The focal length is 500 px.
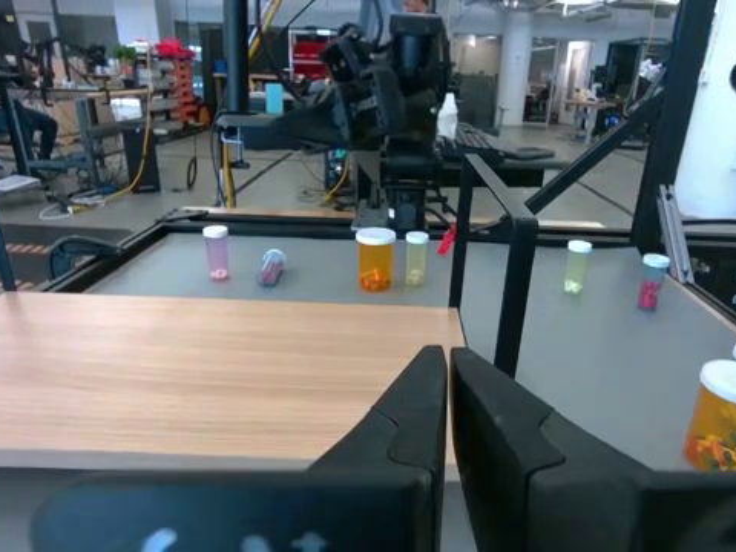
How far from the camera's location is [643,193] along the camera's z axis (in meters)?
0.694

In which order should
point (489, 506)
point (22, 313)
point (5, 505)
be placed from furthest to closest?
point (22, 313), point (5, 505), point (489, 506)

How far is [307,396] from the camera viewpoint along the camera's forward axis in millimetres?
335

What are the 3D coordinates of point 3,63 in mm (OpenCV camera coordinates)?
(-2190, -1281, 3140)

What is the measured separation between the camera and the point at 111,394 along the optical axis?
1.101 ft

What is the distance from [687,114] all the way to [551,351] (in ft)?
1.455

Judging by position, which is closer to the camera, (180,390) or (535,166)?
(180,390)

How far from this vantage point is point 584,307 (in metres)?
0.532

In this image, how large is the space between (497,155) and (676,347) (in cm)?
66.5

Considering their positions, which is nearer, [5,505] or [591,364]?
[5,505]

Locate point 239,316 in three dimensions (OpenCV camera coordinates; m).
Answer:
(-0.106, 0.034, 0.423)

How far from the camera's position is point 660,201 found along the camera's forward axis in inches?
26.28

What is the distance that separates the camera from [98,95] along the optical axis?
323.0cm

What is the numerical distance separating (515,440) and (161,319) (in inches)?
15.93

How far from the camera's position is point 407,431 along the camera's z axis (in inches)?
2.64

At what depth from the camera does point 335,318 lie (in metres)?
0.424

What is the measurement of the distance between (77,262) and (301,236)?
29.0 cm

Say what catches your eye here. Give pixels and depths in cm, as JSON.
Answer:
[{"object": "shelf", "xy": [170, 376], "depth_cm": 35.1}]
